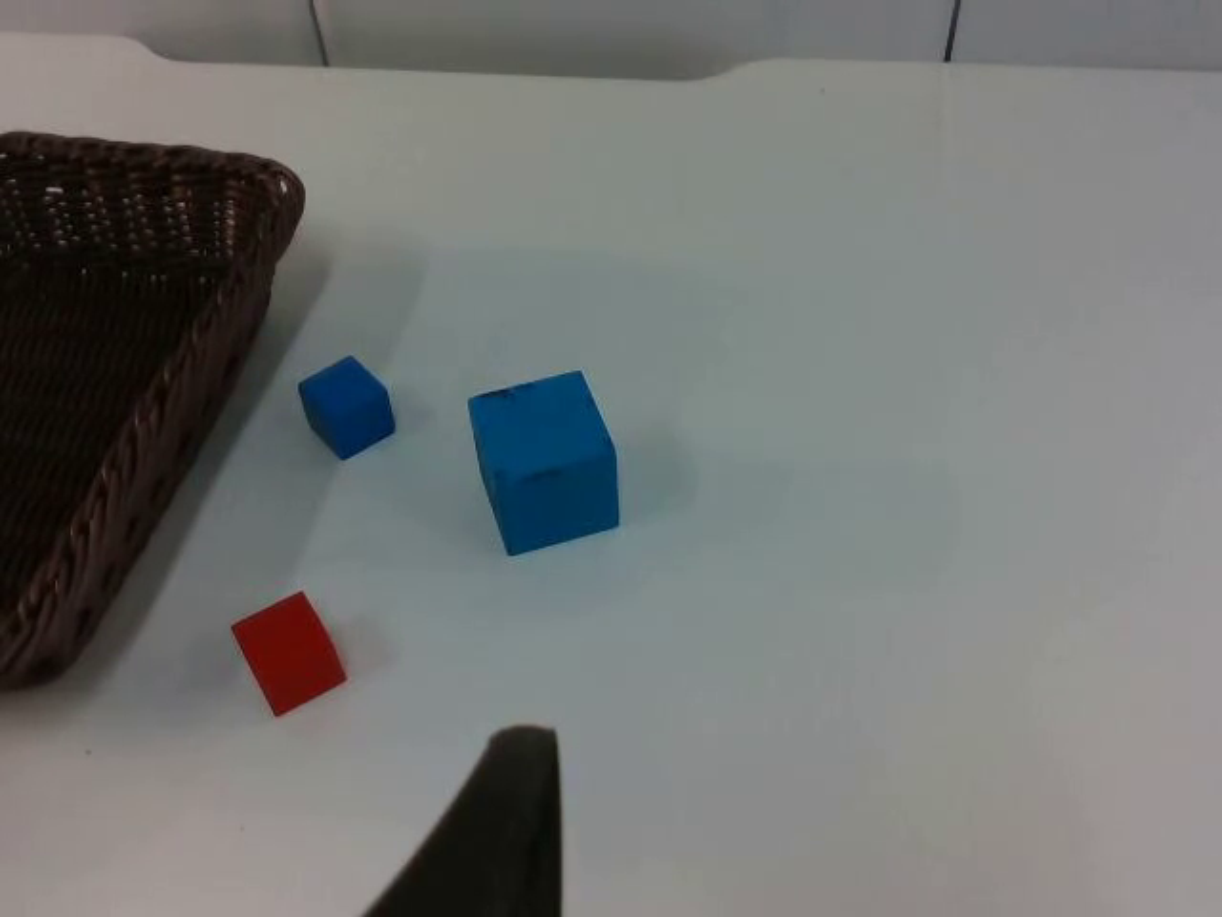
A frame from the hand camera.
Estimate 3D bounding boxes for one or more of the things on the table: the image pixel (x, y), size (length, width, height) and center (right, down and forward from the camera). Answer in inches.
1. red cube: [293, 658], [1.2, 1.1, 1.1], [-4.7, 3.0, 17.3] in
2. blue cube: [545, 451], [2.0, 1.9, 2.0], [-1.1, 0.2, 19.1] in
3. blue cube: [350, 409], [1.2, 1.2, 1.2], [-4.7, -0.8, 20.7] in

